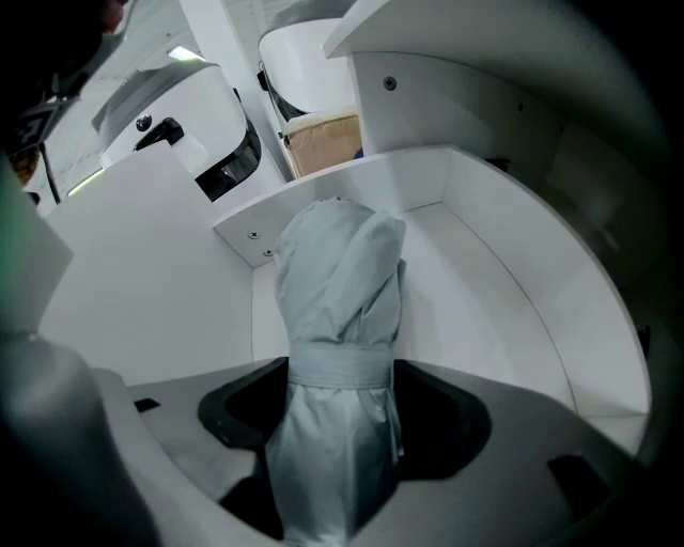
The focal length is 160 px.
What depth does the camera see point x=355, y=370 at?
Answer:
Approx. 8.6 centimeters
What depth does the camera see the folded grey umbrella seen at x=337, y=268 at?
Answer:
Approx. 9.8 centimeters
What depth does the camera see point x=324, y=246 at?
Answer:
Approx. 10.3 centimeters
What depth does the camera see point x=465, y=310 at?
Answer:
Approx. 12.0 centimeters
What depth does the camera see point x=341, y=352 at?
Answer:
Approx. 8.9 centimeters
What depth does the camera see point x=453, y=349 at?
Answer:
Approx. 10.8 centimeters
